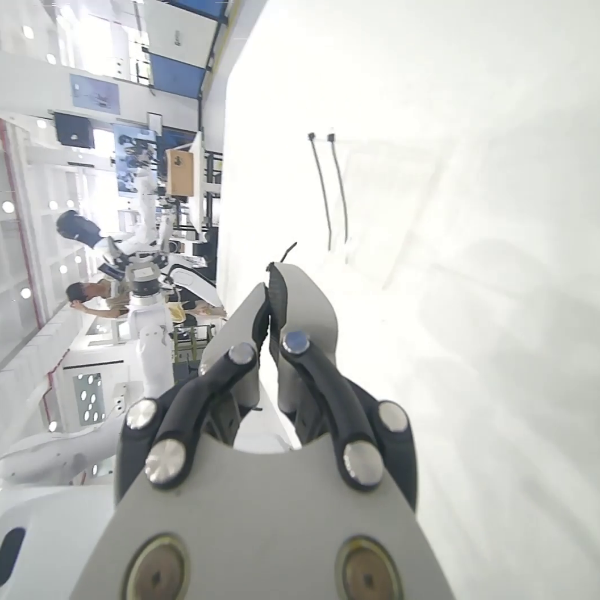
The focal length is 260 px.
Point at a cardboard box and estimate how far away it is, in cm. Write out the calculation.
Position in the image: (180, 163)
Edges: (180, 150), (180, 195)
Span in pixels = 195 - 150 = 45 px
Real span ≈ 28.9 cm
Distance = focal length × real span / span in pixels = 260 × 28.9 / 45 = 167.0 cm
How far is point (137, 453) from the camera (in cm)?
6.3
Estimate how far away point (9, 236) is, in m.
3.78
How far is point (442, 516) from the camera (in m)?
0.14
